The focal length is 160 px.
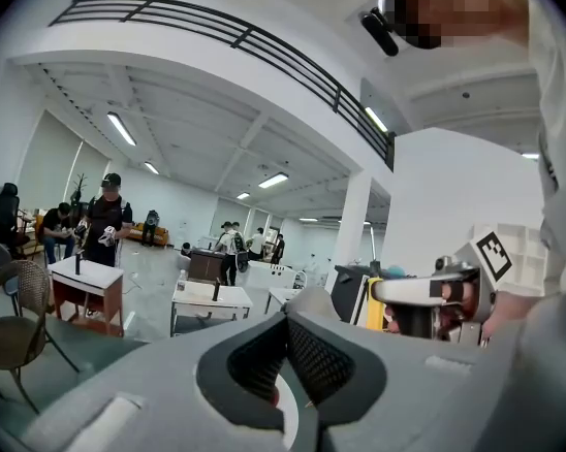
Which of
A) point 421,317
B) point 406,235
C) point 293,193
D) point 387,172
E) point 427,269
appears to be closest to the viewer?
point 421,317

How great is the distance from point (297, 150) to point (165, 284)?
3573mm

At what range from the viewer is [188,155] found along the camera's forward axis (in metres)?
3.406

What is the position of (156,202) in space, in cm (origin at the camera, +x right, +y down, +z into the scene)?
(-425.9, -83.6, 445.6)

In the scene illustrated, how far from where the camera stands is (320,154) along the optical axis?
95.80 inches

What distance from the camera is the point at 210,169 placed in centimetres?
414.7

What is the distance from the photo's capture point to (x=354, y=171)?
2.194 meters

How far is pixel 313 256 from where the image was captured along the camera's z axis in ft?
18.628

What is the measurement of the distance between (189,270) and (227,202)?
8.801 ft

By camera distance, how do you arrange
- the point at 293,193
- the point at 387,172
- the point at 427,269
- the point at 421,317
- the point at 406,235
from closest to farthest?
1. the point at 421,317
2. the point at 427,269
3. the point at 406,235
4. the point at 387,172
5. the point at 293,193

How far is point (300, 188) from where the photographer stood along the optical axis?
4.170 m

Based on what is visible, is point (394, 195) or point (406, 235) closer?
point (406, 235)

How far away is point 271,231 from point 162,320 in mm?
3894

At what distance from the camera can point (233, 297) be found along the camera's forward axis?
55.48 inches

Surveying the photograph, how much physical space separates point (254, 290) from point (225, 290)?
244.1cm

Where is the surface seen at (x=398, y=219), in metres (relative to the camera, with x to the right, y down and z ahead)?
(2.040, -0.144, 2.390)

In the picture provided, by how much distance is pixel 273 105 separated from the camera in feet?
4.494

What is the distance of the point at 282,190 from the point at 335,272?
10.889 feet

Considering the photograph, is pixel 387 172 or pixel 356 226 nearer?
pixel 356 226

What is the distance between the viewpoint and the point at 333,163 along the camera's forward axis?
2.613m

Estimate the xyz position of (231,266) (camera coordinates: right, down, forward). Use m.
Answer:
(-1.190, 0.938, 3.447)

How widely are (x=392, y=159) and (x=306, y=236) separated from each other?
12.186 ft

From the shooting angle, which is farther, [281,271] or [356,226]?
[281,271]
